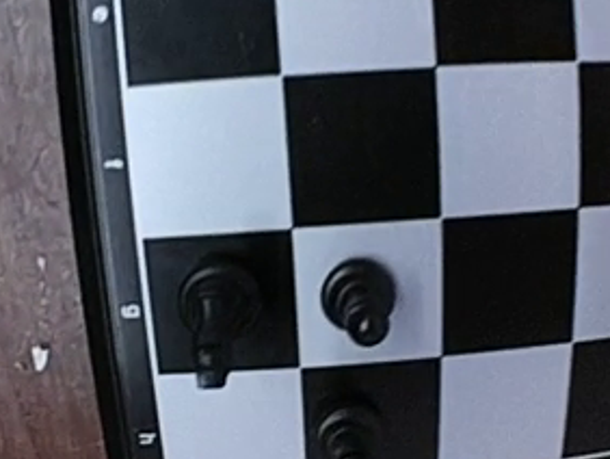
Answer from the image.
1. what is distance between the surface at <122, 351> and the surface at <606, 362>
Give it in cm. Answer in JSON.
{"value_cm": 11.2}
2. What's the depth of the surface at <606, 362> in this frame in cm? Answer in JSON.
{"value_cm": 16.3}
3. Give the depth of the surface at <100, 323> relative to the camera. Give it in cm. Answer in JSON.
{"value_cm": 15.6}
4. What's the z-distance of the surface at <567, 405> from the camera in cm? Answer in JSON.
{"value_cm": 16.5}
